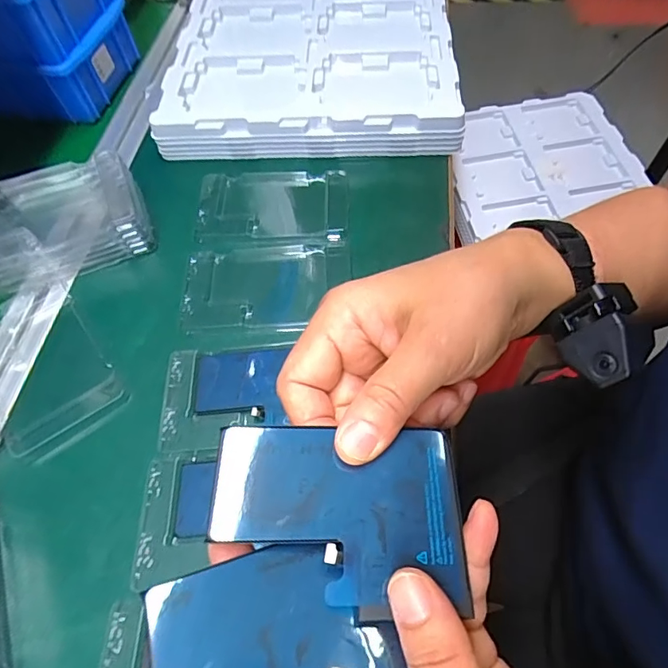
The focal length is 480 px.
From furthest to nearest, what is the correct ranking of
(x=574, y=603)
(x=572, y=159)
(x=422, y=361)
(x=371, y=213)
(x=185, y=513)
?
(x=572, y=159), (x=371, y=213), (x=574, y=603), (x=185, y=513), (x=422, y=361)

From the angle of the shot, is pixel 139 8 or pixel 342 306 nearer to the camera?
pixel 342 306

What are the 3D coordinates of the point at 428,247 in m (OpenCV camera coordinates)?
(0.081, -0.074, 0.398)

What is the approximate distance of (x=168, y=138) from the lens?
0.435m

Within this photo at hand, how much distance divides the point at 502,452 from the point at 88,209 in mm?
404

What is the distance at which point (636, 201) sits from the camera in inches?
11.63

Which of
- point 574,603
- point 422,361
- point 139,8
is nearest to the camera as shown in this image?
point 422,361

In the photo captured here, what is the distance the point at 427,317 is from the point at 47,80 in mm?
451

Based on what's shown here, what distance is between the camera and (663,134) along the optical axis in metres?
0.884

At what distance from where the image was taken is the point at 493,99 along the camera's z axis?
2.219 m

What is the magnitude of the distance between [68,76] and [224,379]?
325mm

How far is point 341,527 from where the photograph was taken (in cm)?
17.2

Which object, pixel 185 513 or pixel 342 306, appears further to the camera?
pixel 185 513

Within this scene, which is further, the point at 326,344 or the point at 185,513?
the point at 185,513

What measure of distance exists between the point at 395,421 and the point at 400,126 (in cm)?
32.7

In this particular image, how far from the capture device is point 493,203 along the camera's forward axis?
675 millimetres

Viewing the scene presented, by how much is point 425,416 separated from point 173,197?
0.335 meters

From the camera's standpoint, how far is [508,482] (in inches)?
15.20

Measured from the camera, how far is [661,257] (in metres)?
0.273

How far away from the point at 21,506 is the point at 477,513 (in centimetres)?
27.4

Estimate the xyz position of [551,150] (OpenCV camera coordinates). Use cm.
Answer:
(34.1, -28.8, 71.7)

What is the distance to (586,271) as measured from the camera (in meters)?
0.237

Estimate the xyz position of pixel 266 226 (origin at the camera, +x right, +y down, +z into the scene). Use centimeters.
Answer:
(-5.5, -9.0, 40.1)
